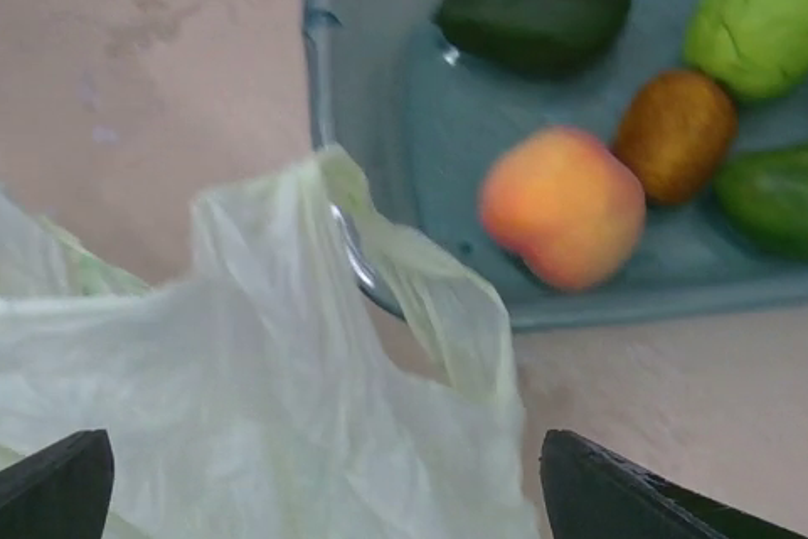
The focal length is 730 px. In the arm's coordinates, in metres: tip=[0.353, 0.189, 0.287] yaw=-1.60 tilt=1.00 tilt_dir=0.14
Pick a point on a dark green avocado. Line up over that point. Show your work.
Dark green avocado: pixel (537, 17)
Where the gripper would land: (451, 449)
Offset right in the image ≈ 0.056 m
Offset up in the image ≈ 0.220 m
Image right, in the arm's axes = (cos(yaw), sin(yaw)) = (cos(-1.60), sin(-1.60)) = (-0.029, -1.000)
Image up, in the arm's axes = (-sin(yaw), cos(yaw)) = (1.000, -0.029)
Move = offset right · image right + offset up · image up = 0.056 · (-0.029, -1.000) + 0.220 · (1.000, -0.029) = (0.218, -0.062) m
Target = tip + move = (0.353, 0.189) + (0.218, -0.062) = (0.571, 0.127) m
Length of the move = √(0.218² + (-0.062)²) = 0.227 m
Lined up already (within 0.02 m)? 0.227 ≥ 0.02, so no
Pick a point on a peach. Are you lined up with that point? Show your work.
Peach: pixel (561, 196)
Where the gripper would land: (451, 449)
Offset right in the image ≈ 0.061 m
Offset up in the image ≈ 0.116 m
Image right, in the arm's axes = (cos(yaw), sin(yaw)) = (cos(-1.60), sin(-1.60)) = (-0.029, -1.000)
Image up, in the arm's axes = (-sin(yaw), cos(yaw)) = (1.000, -0.029)
Move = offset right · image right + offset up · image up = 0.061 · (-0.029, -1.000) + 0.116 · (1.000, -0.029) = (0.114, -0.064) m
Target = tip + move = (0.353, 0.189) + (0.114, -0.064) = (0.467, 0.125) m
Length of the move = √(0.114² + (-0.064)²) = 0.131 m
Lined up (within 0.02 m)? 0.131 ≥ 0.02, so no
